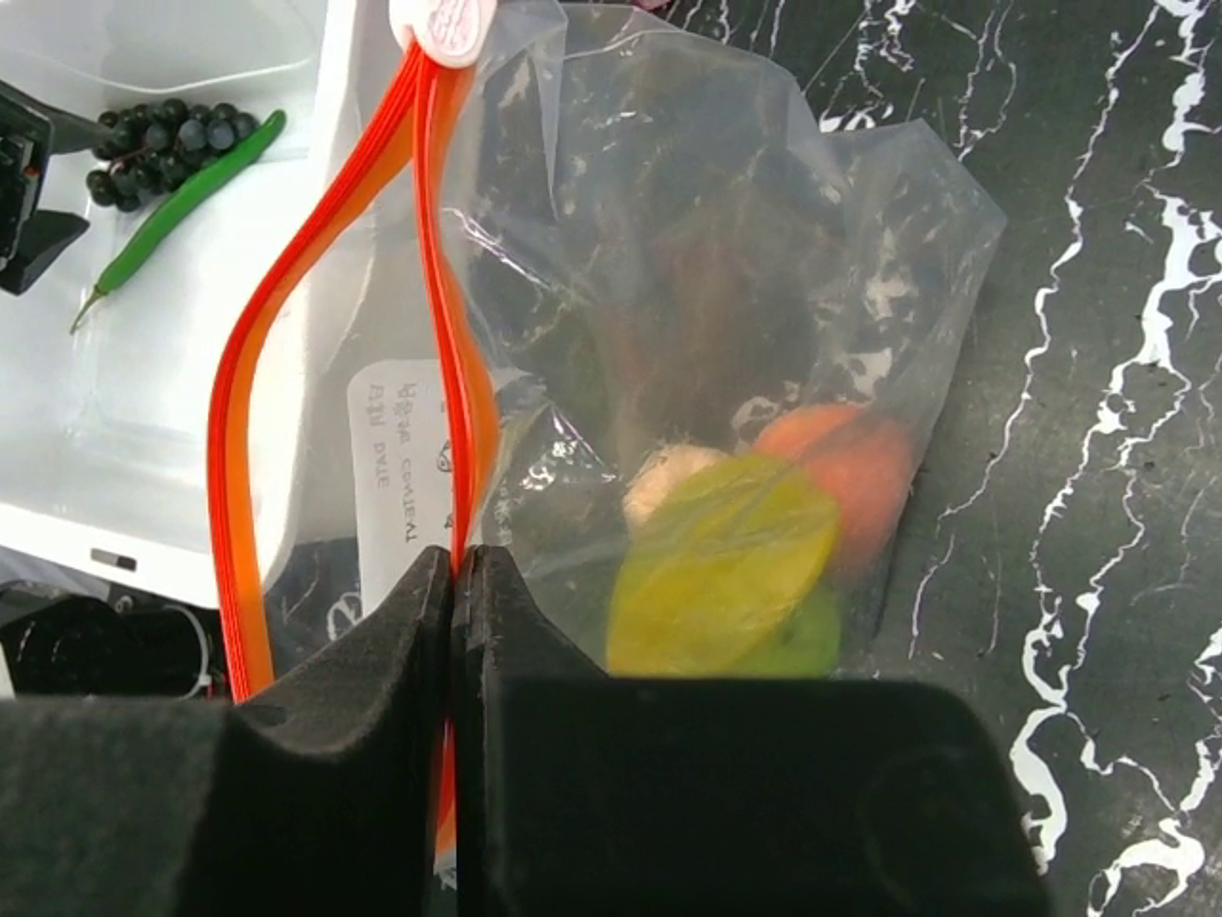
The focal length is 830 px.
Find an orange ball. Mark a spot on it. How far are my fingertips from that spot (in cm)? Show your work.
Where the fingertips would meet: pixel (457, 562), depth ≈ 14.9 cm
Orange ball: pixel (858, 459), depth ≈ 33.9 cm
Forward = object depth - fingertip depth = 33.9 - 14.9 = 19.0 cm
Right of the fingertips ≈ 15.4 cm
Down from the fingertips ≈ -2.0 cm
Straight-line distance = √(forward² + right² + down²) = √(19.0² + 15.4² + (-2.0)²) = 24.5 cm
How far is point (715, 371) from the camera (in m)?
0.358
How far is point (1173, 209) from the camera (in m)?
0.304
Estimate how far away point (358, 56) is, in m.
0.332
